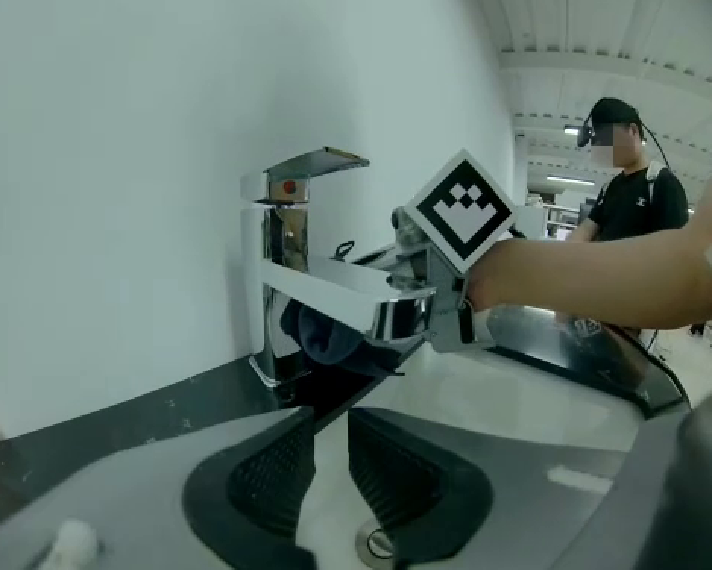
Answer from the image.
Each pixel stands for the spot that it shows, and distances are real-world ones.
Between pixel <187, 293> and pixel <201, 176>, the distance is 10.5 cm.
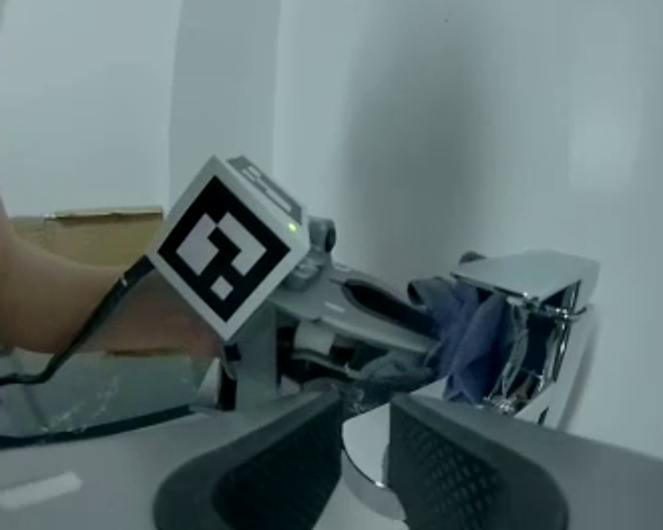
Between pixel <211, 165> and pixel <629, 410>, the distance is 30.3 cm.
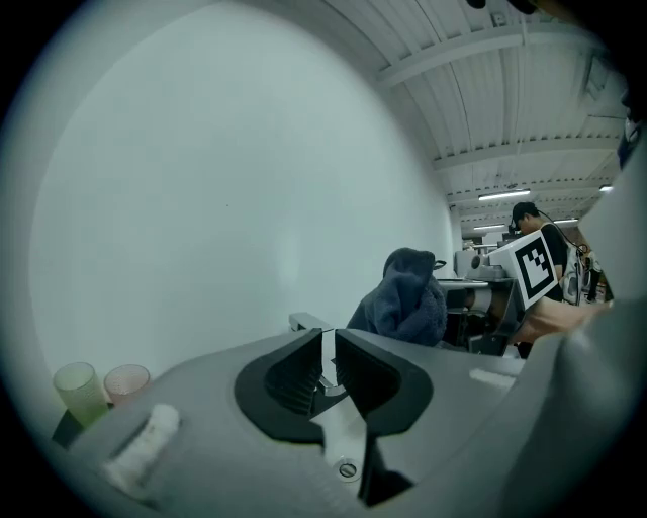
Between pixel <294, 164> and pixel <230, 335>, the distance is 39.8 cm.
